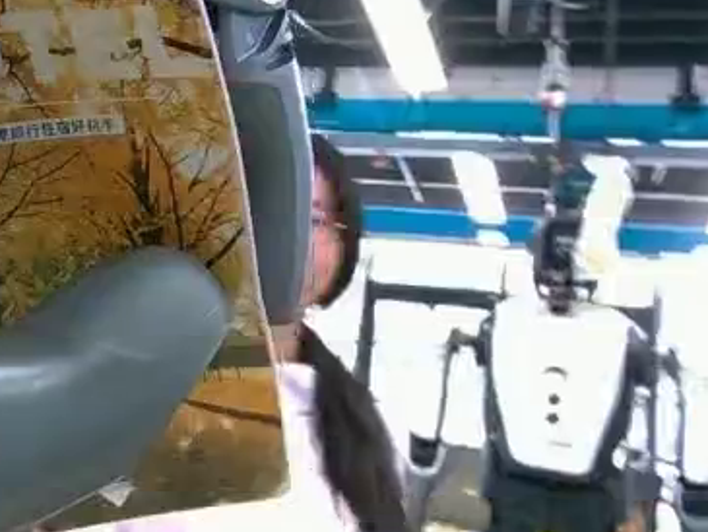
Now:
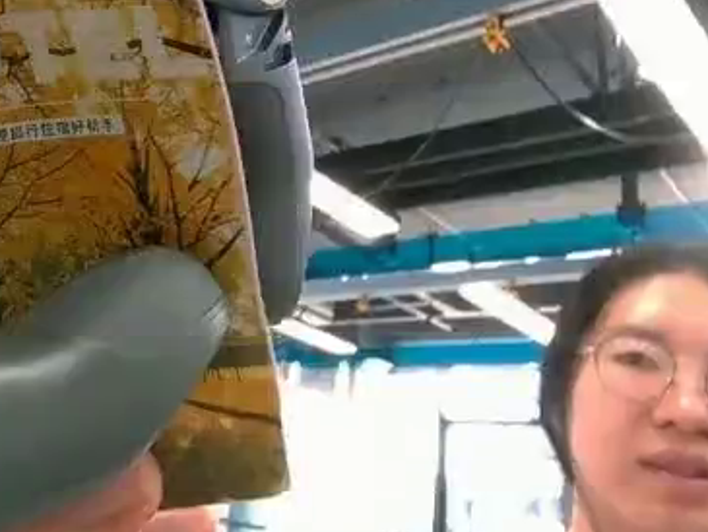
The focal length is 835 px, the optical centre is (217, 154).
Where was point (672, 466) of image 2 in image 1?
hidden
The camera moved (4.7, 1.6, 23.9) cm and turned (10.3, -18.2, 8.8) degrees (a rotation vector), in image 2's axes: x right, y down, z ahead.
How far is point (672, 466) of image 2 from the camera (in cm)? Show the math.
In image 1: hidden, so can't triangulate
Depth by eye ≈ 57.0 cm
